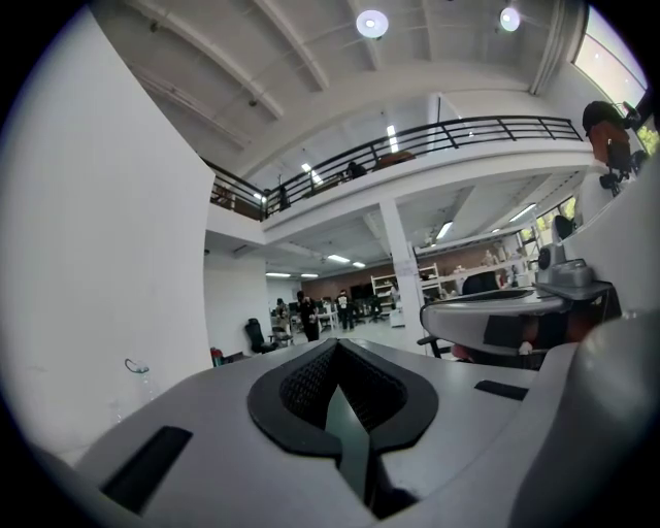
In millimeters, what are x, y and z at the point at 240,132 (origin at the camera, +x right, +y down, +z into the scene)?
(-2762, -3859, 3416)

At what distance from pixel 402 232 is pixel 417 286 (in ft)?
2.41

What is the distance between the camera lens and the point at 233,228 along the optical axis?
244.9cm

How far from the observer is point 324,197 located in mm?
2471

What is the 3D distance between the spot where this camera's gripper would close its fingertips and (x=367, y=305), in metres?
6.34

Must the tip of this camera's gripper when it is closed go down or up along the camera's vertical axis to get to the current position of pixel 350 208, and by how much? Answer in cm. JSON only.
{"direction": "up", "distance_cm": 88.1}

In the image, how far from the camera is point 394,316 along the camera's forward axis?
513.3 cm

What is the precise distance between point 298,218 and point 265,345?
3005 millimetres

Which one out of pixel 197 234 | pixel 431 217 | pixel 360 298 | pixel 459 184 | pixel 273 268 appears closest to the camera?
pixel 197 234

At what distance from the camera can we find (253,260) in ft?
13.46

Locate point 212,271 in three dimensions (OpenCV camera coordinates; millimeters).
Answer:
(-2705, 213, 2978)

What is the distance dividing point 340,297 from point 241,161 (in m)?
5.76

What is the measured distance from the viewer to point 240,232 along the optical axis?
258.7 centimetres

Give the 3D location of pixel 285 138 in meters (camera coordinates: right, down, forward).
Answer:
(-1.278, -3.244, 3.360)

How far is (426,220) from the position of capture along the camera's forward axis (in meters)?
3.55

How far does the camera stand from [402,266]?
1.93 metres

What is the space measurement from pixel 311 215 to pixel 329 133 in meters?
3.49

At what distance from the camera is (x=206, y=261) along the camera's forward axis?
9.451 feet

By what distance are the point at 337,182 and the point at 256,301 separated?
140.31 inches

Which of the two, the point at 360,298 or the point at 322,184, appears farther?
the point at 360,298

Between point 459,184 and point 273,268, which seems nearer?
point 459,184

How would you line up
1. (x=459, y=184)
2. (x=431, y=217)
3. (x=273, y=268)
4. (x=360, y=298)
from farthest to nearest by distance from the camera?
(x=360, y=298) → (x=273, y=268) → (x=431, y=217) → (x=459, y=184)

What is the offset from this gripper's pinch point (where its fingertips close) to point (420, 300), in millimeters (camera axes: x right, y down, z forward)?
(1095, 439, 1707)

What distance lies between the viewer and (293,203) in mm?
3219

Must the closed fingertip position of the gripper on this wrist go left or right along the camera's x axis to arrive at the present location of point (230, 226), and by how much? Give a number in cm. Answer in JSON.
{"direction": "left", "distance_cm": 181.7}

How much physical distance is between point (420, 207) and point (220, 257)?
15.235ft
